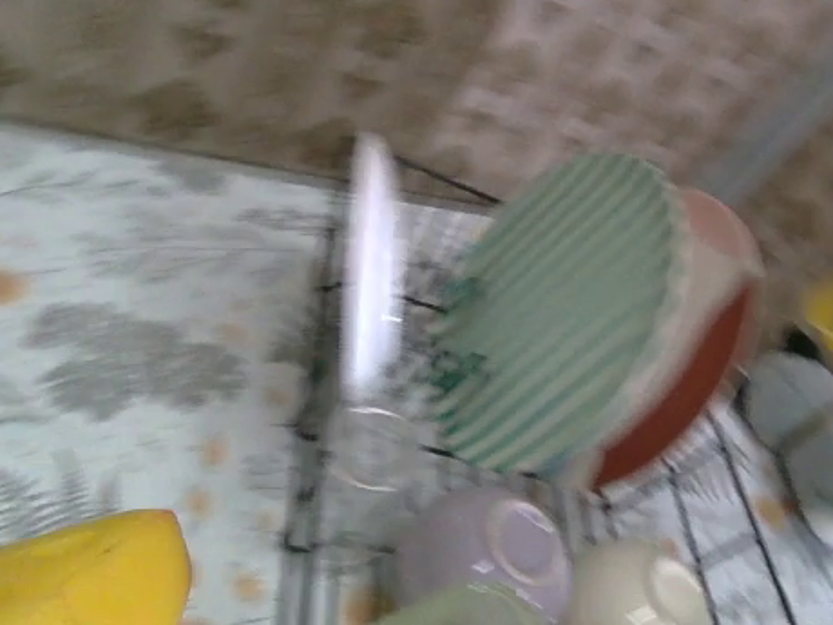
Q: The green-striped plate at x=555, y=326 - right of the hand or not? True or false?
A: True
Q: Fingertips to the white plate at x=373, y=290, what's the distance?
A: Approximately 32.3 cm
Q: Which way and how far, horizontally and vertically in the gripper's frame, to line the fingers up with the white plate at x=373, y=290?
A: Left by 8.8 cm, down by 11.1 cm
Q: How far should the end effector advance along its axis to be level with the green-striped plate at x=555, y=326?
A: Approximately 35.6 cm
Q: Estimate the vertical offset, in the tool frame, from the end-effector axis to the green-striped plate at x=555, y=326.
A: Down by 17.2 cm
